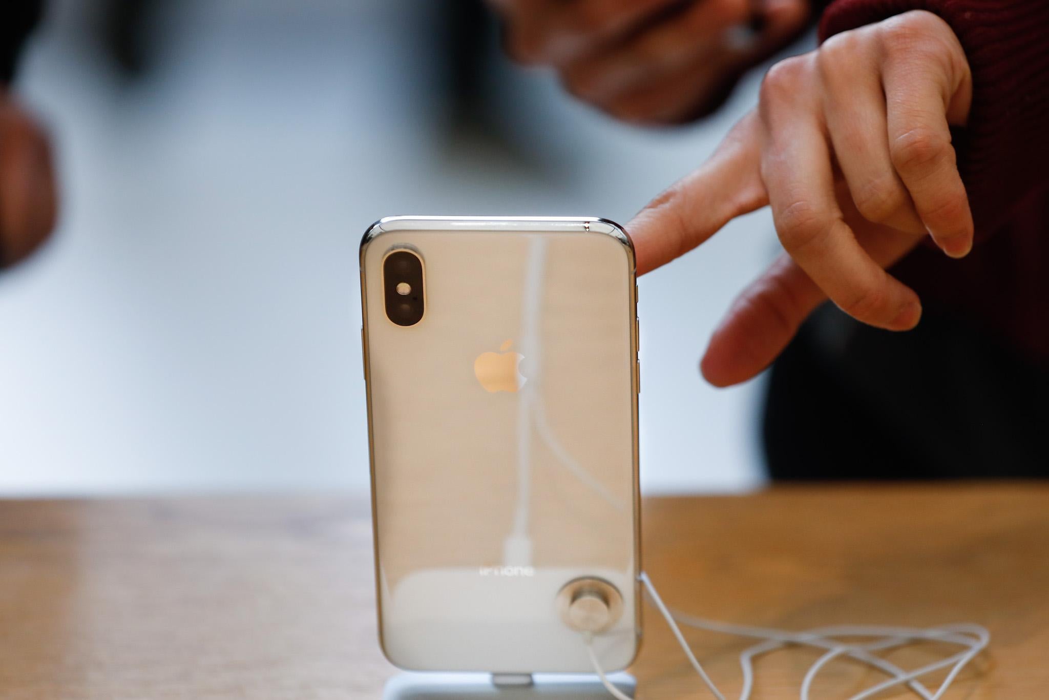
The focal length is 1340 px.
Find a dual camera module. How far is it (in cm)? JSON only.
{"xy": [403, 288], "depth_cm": 35.5}
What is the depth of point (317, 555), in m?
0.470
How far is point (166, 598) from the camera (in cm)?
43.5
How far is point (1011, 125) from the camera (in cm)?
36.7
